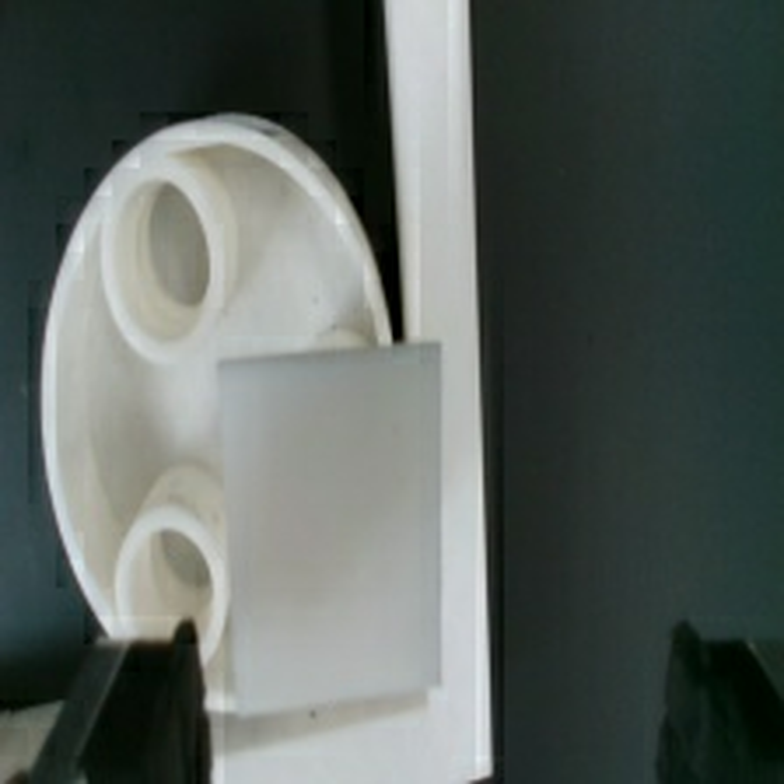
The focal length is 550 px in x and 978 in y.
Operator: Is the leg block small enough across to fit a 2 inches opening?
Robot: yes
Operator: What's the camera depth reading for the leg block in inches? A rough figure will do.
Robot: 4 inches
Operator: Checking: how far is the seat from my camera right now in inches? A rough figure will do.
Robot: 6 inches
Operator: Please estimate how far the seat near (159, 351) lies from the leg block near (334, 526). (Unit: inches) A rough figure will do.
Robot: 3 inches
